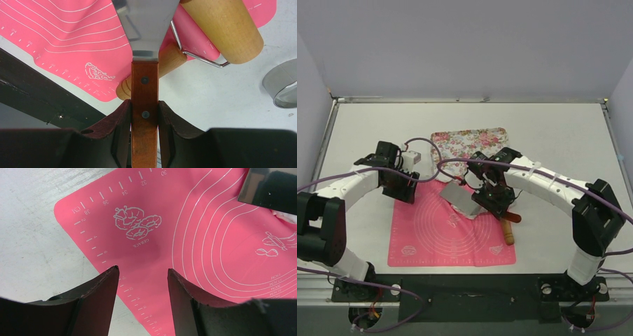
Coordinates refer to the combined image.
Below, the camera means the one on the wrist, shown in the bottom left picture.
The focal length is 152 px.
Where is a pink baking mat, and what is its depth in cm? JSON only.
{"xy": [209, 238], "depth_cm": 16.9}
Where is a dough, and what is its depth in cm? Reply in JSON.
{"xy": [284, 217], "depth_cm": 16.1}
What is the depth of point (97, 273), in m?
0.17
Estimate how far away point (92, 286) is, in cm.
9.3
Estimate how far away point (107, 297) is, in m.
0.11
